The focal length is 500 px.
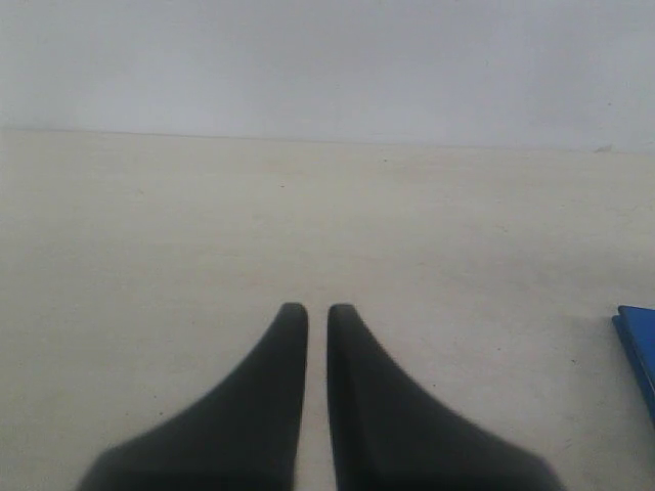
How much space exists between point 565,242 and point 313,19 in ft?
1.15

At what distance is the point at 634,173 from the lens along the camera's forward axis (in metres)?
0.60

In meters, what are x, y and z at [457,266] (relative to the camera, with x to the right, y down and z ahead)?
(0.116, 0.038, 0.441)

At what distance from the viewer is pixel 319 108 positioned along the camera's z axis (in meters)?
0.62

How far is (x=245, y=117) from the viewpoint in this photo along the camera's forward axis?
2.070ft

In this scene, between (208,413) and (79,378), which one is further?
(79,378)

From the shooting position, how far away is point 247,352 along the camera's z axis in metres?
0.35

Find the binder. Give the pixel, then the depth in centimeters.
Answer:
(640,343), 35.9 centimeters

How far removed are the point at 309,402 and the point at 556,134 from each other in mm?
482

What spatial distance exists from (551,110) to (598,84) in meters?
0.06

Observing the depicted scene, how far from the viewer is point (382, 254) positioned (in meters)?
0.45

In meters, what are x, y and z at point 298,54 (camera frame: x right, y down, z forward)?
(-0.031, -0.194, 0.583)

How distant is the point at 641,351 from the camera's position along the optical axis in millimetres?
352

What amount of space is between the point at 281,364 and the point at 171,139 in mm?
606

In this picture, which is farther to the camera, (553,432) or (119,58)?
(119,58)

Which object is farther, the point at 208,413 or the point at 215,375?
the point at 215,375

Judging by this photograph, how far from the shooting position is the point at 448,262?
44.4cm

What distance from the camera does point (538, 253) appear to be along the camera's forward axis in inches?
18.14
